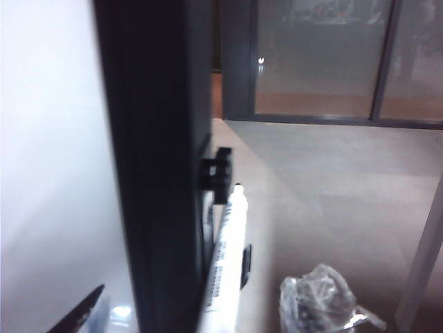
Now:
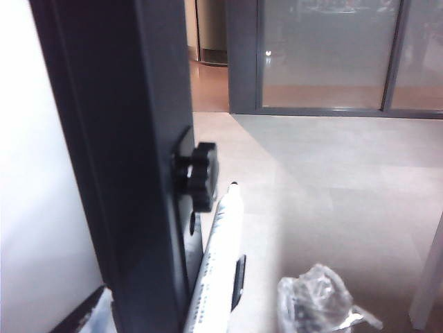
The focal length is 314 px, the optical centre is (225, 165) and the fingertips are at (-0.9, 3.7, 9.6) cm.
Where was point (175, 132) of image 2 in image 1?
[201, 137]
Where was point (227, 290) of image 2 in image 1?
[237, 272]
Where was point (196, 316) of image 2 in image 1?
[213, 291]
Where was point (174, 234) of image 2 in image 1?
[198, 222]
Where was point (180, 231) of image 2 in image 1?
[201, 221]
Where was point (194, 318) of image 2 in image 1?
[211, 293]
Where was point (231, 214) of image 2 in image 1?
[238, 210]
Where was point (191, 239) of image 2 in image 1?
[206, 230]
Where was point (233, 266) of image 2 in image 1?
[241, 254]
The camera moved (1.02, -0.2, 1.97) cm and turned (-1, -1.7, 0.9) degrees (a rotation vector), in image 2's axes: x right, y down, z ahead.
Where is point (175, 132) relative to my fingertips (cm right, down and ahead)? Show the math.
Same point in image 1: (201, 137)
Lens distortion: small
Corrected for the turn = (201, 137) rotated by (1, 1.7, -0.9) degrees = (210, 132)
Parallax in x = 210 - 175 = 35 px
Pixels from centre = 210 - 225 = -15 px
Depth = (focal length × move right - pixels from centre × move ahead) / parallax = (314 × 1.02 - (-15) × 1.97) / 35 = (320.28 - (-29.55)) / 35 = 349.83 / 35 = 10.0 cm
Right of the camera = (x - centre x) × depth / focal length = (175 - 225) × 10.0 / 314 = -1.6 cm
Down from the camera = (y - centre y) × depth / focal length = (132 - 165) × 10.0 / 314 = -1.1 cm
Offset = (right, down, depth) - fingertips = (-1.6, -1.1, 10.0) - (-0.9, 3.7, 9.6) = (-0.7, -4.8, 0.4) cm
Would closing now pinch that exact spot? no
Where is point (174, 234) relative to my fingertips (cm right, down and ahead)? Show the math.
Same point in image 1: (198, 222)
Lens distortion: small
Corrected for the turn = (198, 222) rotated by (1, 1.7, -0.9) degrees = (208, 217)
Parallax in x = 208 - 174 = 34 px
Pixels from centre = 208 - 225 = -17 px
Depth = (focal length × move right - pixels from centre × move ahead) / parallax = (314 × 1.02 - (-17) × 1.97) / 34 = (320.28 - (-33.49)) / 34 = 353.77 / 34 = 10.4 cm
Right of the camera = (x - centre x) × depth / focal length = (174 - 225) × 10.4 / 314 = -1.7 cm
Down from the camera = (y - centre y) × depth / focal length = (234 - 165) × 10.4 / 314 = 2.3 cm
Offset = (right, down, depth) - fingertips = (-1.7, 2.3, 10.4) - (-0.9, 3.7, 9.6) = (-0.8, -1.4, 0.8) cm
Would closing now pinch that exact spot? maybe
